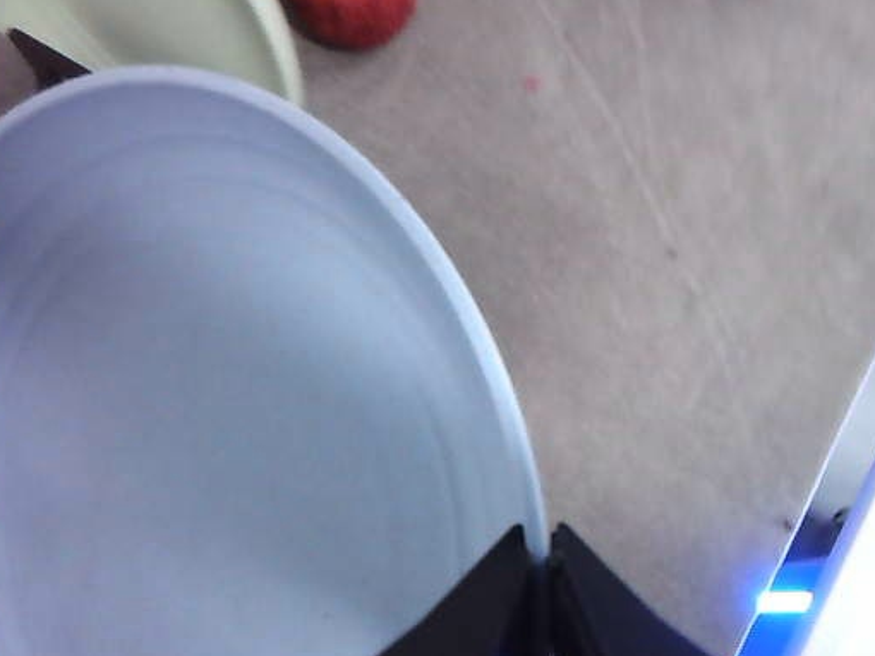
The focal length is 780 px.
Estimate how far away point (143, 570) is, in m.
0.174
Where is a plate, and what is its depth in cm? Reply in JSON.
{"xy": [254, 435], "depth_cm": 16.5}
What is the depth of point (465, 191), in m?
0.441
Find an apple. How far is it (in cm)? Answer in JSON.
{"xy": [342, 12], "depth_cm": 41.7}
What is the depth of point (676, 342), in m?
0.435
